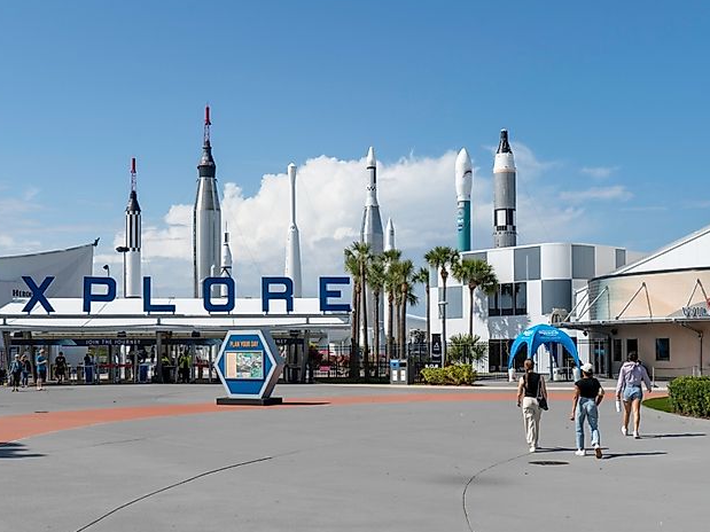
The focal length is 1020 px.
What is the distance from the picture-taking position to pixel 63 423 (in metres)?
23.4

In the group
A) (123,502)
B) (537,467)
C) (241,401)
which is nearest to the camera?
(123,502)

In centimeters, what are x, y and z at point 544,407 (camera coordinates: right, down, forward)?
(321, 240, 1736)

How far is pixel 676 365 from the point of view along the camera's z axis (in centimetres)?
5474

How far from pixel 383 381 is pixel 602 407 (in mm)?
26868

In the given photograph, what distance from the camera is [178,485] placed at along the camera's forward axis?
13.1 metres

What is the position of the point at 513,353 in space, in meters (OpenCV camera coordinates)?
(8.23, 4.57, 53.25)

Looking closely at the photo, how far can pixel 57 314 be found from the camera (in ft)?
178

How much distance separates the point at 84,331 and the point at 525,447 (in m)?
38.5

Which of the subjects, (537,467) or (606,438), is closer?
(537,467)

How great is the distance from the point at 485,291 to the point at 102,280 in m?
25.9

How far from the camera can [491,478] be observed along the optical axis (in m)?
14.0

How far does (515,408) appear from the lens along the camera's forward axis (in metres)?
28.9

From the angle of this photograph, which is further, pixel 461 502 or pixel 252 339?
pixel 252 339

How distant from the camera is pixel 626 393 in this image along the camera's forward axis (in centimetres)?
2009

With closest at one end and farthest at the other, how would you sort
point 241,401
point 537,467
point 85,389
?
point 537,467 → point 241,401 → point 85,389

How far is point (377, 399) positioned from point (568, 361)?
95.6 ft

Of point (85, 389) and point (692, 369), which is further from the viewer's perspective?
point (692, 369)

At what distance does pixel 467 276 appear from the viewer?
222 ft

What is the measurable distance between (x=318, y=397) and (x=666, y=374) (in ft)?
86.5

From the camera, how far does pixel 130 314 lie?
54.8 metres

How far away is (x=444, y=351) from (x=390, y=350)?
14.5 meters

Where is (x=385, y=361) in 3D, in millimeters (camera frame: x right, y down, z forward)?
(2147, 6646, 70871)
